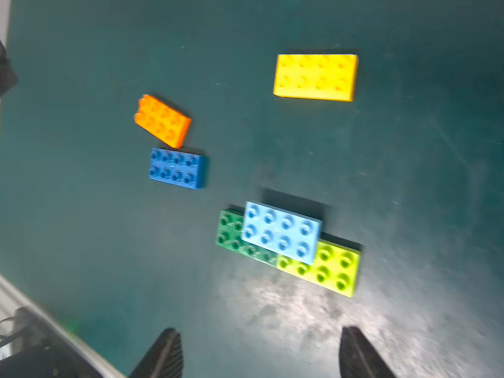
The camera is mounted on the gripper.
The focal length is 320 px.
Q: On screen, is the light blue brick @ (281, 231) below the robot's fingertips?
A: no
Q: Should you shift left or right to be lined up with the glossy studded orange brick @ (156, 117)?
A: left
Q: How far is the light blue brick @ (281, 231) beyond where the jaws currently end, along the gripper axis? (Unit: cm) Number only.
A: 15.0
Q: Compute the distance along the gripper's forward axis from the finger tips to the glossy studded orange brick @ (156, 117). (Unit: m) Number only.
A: 0.265
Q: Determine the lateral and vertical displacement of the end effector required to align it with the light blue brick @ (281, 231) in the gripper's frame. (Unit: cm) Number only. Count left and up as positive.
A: -2.7, -7.0
